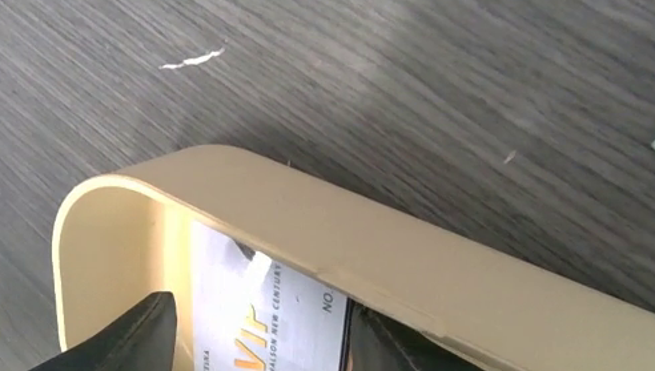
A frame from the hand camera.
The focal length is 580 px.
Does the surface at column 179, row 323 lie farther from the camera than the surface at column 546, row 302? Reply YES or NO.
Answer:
YES
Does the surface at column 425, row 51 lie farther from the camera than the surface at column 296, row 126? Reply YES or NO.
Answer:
NO
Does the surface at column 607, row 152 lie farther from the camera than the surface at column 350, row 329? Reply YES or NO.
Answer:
NO
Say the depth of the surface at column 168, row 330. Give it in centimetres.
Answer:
around 13.3 centimetres
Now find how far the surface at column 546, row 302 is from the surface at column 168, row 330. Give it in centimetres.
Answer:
around 8.4 centimetres
